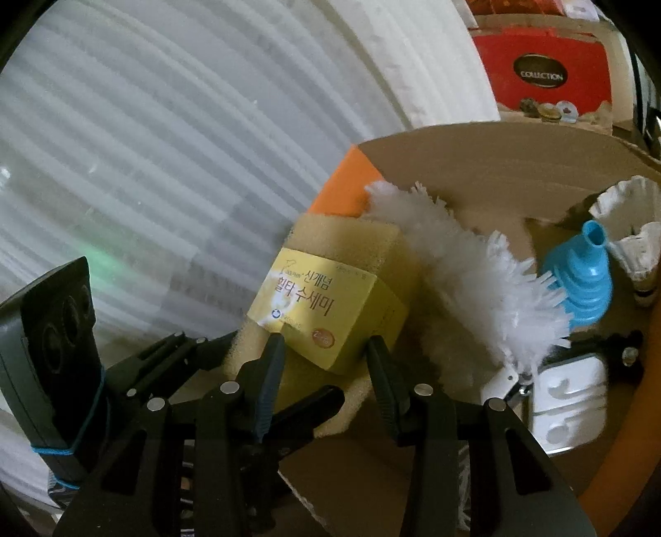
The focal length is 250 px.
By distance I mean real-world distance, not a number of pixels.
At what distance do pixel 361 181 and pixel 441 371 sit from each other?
176 millimetres

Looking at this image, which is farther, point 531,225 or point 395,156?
point 395,156

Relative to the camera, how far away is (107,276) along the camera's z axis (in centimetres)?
23.1

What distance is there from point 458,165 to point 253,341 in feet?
0.719

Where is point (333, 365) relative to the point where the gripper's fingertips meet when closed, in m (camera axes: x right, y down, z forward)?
(0.003, 0.005, -0.018)

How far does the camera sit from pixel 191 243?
0.310 meters

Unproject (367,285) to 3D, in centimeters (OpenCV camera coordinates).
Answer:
(2.0, 0.5, 11.8)

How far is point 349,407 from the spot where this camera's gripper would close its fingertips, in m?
0.042

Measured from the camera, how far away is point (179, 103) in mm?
203

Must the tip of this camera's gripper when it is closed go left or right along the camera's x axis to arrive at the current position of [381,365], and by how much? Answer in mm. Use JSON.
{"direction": "right", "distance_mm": 23}

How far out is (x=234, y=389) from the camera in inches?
3.05

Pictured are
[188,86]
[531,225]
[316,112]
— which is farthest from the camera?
[316,112]

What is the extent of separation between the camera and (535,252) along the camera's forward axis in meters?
0.152

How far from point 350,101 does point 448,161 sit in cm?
14.0

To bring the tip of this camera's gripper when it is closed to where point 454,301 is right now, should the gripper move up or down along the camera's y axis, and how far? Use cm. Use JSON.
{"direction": "up", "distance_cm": 2.0}

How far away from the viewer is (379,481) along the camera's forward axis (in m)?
0.126

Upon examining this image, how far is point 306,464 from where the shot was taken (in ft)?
0.401

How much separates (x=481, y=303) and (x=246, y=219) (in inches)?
12.50

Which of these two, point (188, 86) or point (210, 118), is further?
point (210, 118)

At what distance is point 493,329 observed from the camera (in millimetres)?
114

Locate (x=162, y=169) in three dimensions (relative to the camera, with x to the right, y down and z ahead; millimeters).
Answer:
(-198, -129, 249)

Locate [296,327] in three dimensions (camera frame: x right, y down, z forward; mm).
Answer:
(-14, 27, 128)

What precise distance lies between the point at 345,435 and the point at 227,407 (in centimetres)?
14.8

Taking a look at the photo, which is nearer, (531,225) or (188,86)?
(531,225)

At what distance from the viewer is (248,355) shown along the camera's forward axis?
143mm

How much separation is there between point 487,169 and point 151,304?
1.319 ft

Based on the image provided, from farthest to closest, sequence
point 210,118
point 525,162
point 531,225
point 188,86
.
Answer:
1. point 210,118
2. point 188,86
3. point 531,225
4. point 525,162
